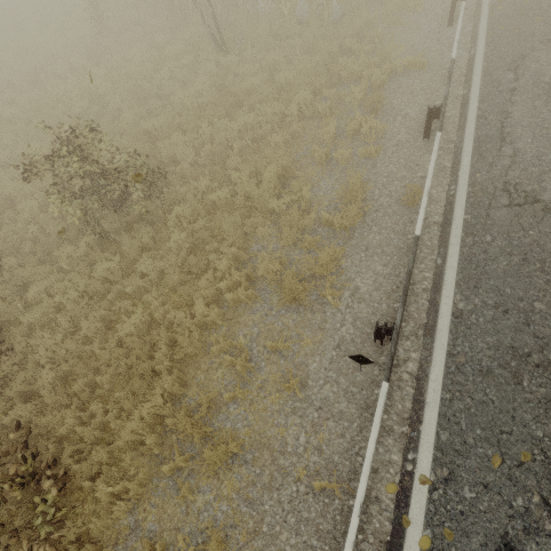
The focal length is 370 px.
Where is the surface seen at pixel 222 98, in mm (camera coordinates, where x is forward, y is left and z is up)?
(10163, 1492, 4942)

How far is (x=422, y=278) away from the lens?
6.30m

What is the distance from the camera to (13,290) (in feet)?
26.6

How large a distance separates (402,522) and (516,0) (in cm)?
1307

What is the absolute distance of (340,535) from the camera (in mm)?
4607

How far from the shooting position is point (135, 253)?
784cm

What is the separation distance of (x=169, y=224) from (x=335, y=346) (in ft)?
14.5

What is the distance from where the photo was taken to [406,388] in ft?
17.6

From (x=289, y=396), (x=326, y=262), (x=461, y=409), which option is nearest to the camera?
(x=461, y=409)

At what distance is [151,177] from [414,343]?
21.9 feet

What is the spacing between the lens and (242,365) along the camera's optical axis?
591 centimetres

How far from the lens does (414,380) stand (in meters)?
5.41

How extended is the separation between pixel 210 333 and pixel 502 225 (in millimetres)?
5428

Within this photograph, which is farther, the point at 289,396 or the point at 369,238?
the point at 369,238

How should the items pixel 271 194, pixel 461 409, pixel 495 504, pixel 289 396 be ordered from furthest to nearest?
pixel 271 194 → pixel 289 396 → pixel 461 409 → pixel 495 504

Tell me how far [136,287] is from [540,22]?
38.7ft

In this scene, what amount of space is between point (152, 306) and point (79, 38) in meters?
15.3

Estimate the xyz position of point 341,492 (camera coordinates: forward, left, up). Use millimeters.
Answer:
(4860, -863, -2852)

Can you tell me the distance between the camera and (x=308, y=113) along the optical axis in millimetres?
9517

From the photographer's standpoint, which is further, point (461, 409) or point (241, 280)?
point (241, 280)

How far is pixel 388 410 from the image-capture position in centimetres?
527

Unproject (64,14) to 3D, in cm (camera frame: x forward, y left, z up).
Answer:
(1811, 1064, 1317)

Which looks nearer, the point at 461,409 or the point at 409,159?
the point at 461,409
